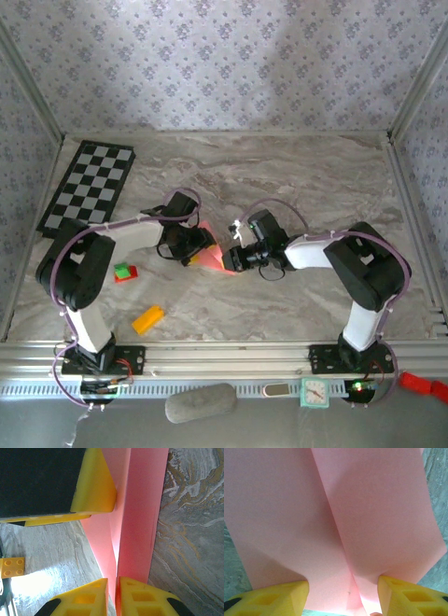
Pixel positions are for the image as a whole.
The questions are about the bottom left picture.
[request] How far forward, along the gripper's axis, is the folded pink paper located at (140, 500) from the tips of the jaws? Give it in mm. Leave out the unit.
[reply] 27
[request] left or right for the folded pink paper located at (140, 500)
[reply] right
